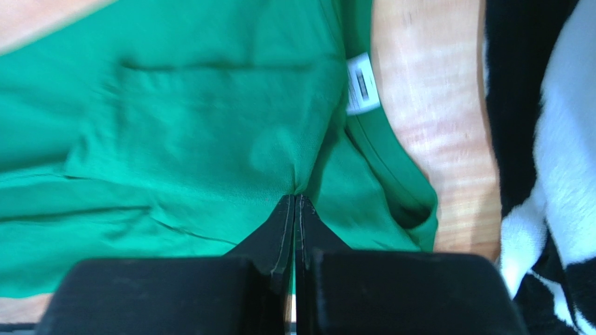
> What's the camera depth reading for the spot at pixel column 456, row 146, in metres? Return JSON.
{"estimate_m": 0.187}
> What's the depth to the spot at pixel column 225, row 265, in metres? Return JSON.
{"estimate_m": 0.033}
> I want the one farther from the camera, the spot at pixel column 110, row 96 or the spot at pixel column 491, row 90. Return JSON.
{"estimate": "spot at pixel column 110, row 96"}
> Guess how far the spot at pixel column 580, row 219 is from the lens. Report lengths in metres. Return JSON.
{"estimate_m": 0.127}
